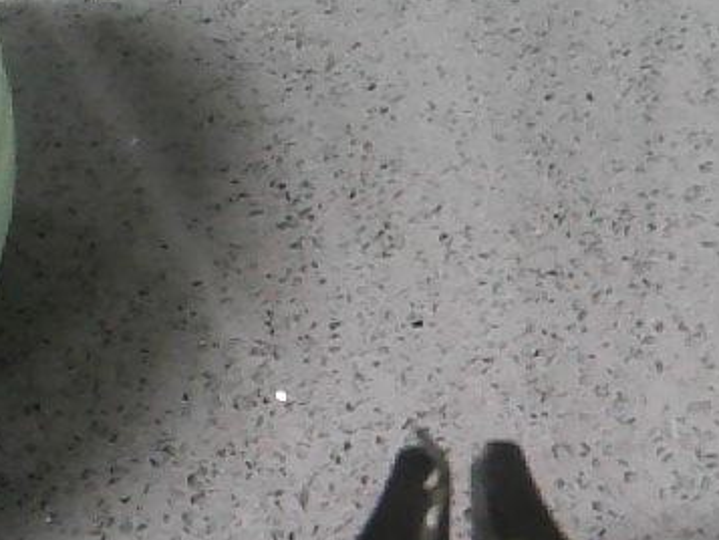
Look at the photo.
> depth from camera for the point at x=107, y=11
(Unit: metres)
approximately 0.330 meters
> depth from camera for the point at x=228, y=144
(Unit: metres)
approximately 0.286 meters
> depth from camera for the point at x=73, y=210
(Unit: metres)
approximately 0.282 meters
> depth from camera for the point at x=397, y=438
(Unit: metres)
approximately 0.224 meters
